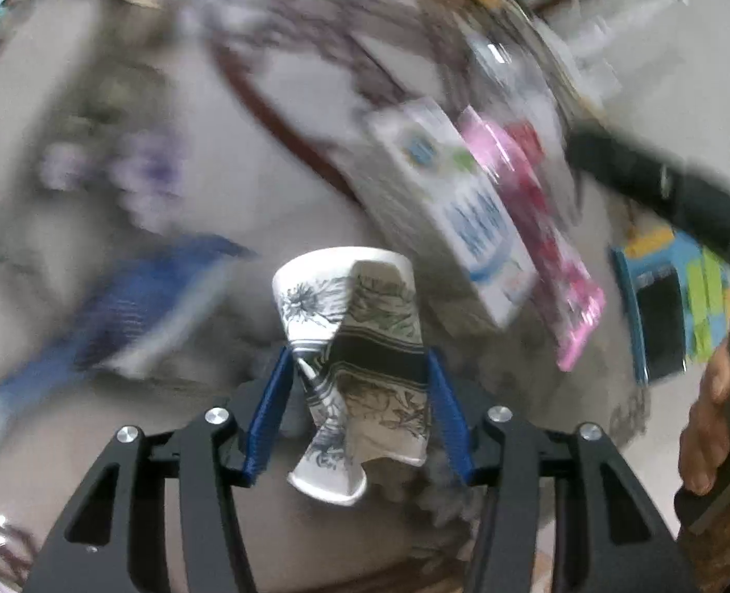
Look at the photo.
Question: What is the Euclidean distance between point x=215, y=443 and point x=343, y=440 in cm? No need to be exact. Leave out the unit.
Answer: 4

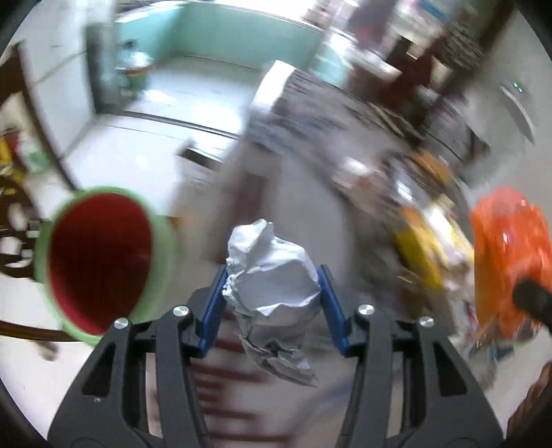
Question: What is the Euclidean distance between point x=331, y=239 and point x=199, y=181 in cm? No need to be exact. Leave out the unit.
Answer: 88

